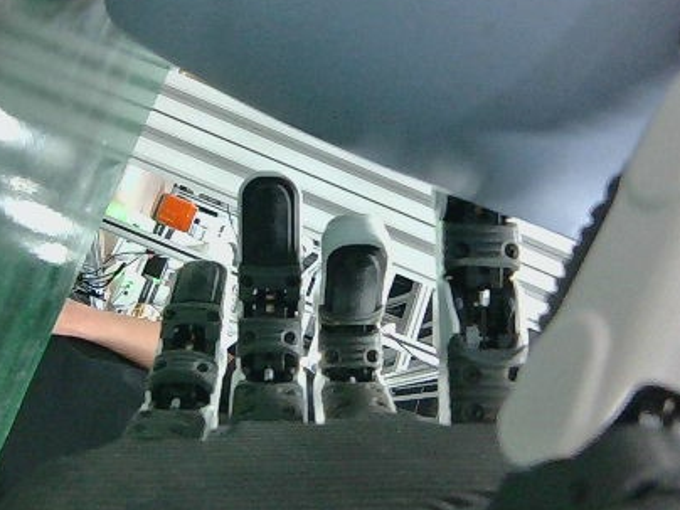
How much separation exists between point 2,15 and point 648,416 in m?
0.084

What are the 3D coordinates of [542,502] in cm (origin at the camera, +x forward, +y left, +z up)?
(7.2, -1.8, -2.2)

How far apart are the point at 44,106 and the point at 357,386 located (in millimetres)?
119

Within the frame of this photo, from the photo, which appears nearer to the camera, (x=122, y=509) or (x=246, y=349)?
(x=122, y=509)

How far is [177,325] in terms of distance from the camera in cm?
20.2

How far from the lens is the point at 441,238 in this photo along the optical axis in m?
0.182

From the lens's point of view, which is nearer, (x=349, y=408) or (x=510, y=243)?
(x=510, y=243)

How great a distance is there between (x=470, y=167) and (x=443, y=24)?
2.4 cm

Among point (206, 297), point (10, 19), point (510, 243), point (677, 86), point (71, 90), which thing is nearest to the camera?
point (677, 86)

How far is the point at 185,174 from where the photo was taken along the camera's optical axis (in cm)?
48.6

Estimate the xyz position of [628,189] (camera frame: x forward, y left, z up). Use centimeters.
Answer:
(7.5, -2.7, 0.6)

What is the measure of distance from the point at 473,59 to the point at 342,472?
53 mm

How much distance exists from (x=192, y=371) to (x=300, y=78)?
103 millimetres

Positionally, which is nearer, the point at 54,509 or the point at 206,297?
the point at 54,509

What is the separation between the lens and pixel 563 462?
7.2 centimetres

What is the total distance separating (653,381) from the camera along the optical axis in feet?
0.226

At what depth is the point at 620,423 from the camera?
0.070m

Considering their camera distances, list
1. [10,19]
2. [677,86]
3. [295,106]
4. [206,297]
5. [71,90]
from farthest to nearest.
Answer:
[206,297] → [71,90] → [295,106] → [10,19] → [677,86]

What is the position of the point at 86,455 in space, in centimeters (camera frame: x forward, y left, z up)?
(9.5, 3.1, -2.4)

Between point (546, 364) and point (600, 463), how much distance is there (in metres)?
0.010

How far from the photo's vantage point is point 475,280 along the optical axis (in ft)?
0.592

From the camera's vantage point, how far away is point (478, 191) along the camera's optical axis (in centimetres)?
12.0

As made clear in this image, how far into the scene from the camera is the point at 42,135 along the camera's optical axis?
0.139m
